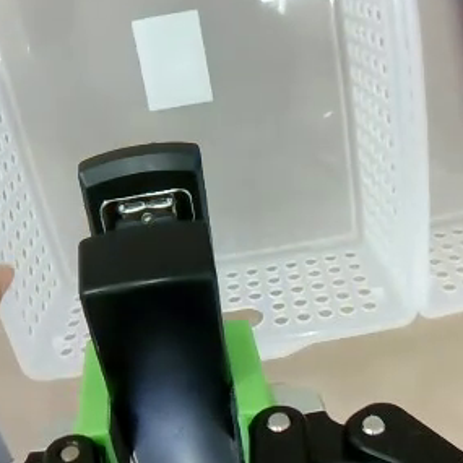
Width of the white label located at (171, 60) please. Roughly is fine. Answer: around 3 centimeters
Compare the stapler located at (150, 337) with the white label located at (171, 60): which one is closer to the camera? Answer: the stapler
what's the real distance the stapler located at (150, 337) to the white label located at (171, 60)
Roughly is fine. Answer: around 21 centimeters
